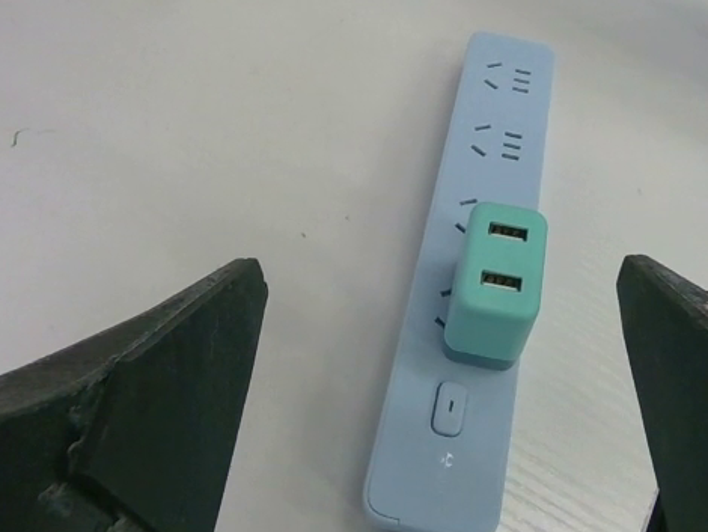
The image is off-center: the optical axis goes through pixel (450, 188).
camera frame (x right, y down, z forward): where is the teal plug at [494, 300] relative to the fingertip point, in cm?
1.5, 1.4, 4.4

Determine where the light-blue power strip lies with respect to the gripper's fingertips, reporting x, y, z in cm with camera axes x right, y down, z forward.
-0.2, 7.2, 5.7

